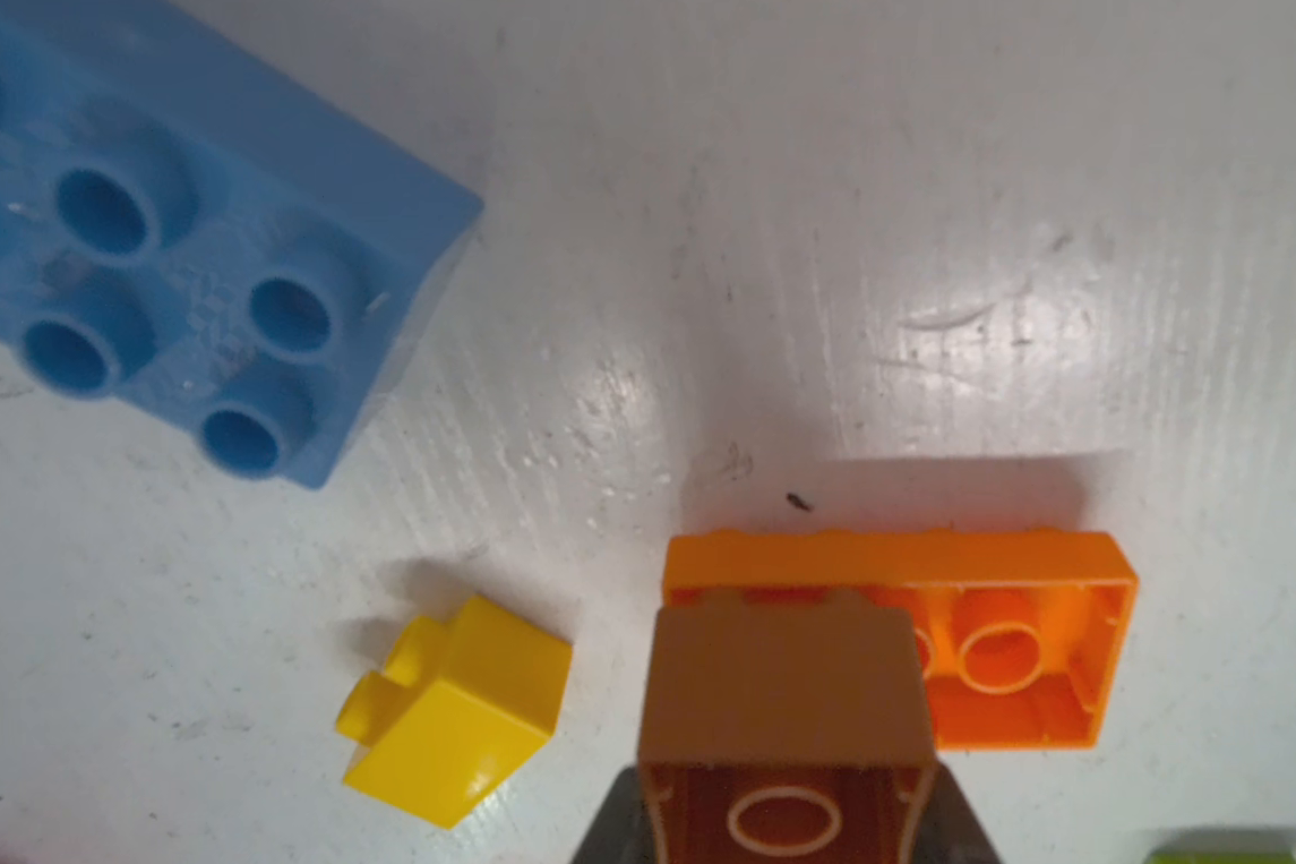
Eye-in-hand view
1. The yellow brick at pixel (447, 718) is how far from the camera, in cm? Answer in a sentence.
The distance between the lens and the yellow brick at pixel (447, 718) is 11.2 cm.
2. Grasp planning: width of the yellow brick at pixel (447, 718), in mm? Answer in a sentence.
In reality, the yellow brick at pixel (447, 718) is 27 mm wide.
